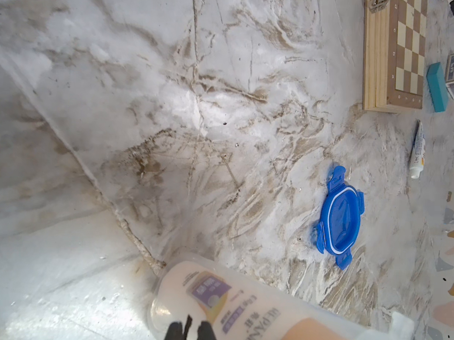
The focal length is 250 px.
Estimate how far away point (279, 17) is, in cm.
23.8
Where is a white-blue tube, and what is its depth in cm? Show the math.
Location: (418, 148)
Opposite edges: (415, 179), (419, 121)
Size in the image = sqrt((419 - 415)^2 + (179 - 121)^2) = 58 px
True size: about 10.4 cm
Depth = focal length * true size / size in the image = 250 * 10.4 / 58 = 44.8 cm
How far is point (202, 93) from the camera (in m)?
0.196
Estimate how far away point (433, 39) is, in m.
0.471
